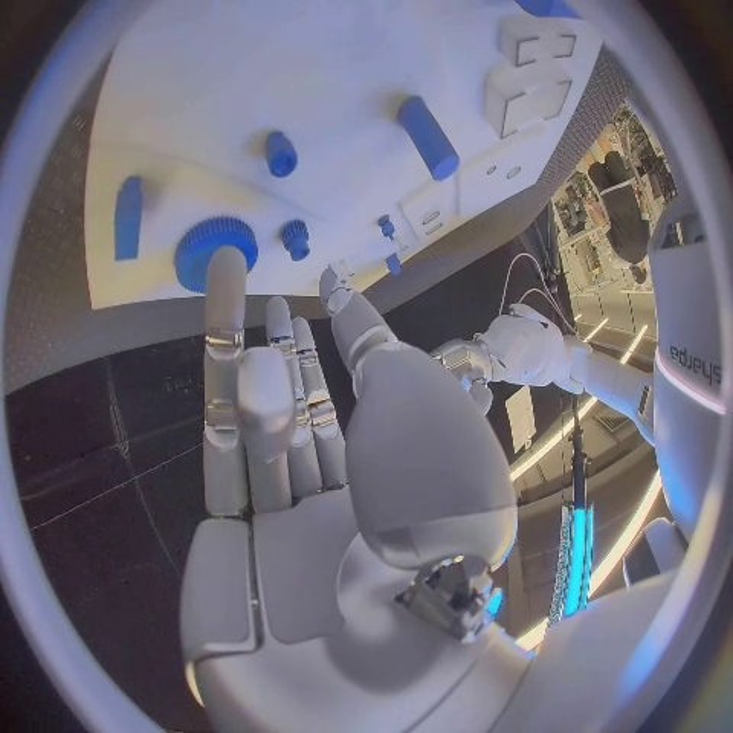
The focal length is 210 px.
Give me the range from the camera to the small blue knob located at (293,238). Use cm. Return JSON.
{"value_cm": 14.3}
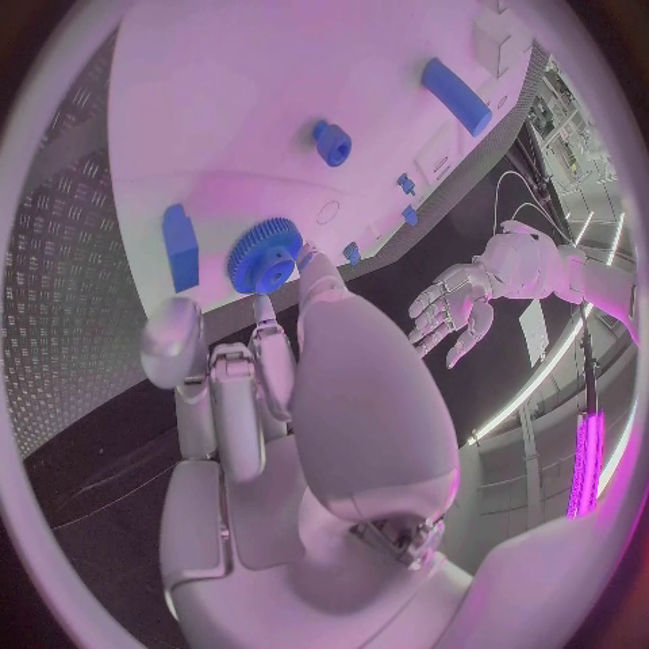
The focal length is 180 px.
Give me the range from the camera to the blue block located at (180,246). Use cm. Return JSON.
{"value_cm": 5.4}
